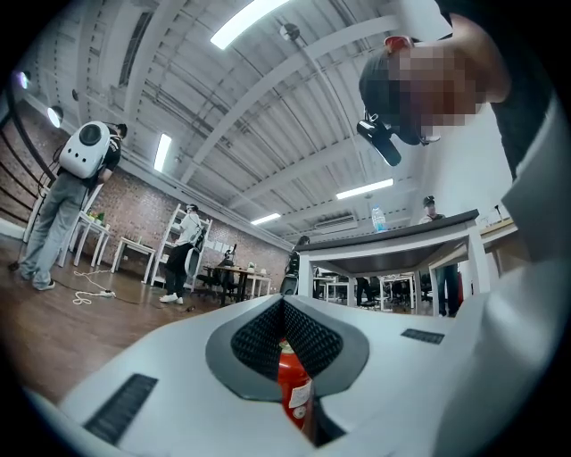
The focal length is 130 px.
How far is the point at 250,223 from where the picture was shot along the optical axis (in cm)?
504.2

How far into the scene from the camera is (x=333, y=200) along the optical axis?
4015 millimetres

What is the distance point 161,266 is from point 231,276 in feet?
5.880

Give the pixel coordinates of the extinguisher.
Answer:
(295, 389)

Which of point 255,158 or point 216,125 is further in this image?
point 255,158

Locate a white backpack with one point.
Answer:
(84,148)

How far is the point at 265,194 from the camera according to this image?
4068 millimetres

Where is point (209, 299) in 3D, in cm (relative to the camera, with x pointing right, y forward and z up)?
(-178.6, 273.0, -177.5)

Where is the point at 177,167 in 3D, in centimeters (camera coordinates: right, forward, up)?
(-301.3, 302.4, 164.0)

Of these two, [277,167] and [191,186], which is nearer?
[277,167]

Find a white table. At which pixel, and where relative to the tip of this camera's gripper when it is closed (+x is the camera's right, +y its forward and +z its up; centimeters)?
[392, 246], offset (39.1, 30.5, -2.6)

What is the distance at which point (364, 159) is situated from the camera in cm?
252.2

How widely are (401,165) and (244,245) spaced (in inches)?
220.58

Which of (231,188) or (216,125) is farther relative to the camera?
(231,188)

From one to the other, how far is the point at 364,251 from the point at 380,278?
134.45 inches

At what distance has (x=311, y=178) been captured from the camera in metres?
3.290

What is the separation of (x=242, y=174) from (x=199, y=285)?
11.361 feet

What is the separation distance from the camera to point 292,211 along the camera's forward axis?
485.4 centimetres

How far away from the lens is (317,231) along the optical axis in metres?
5.378

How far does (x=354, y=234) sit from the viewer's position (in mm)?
5444
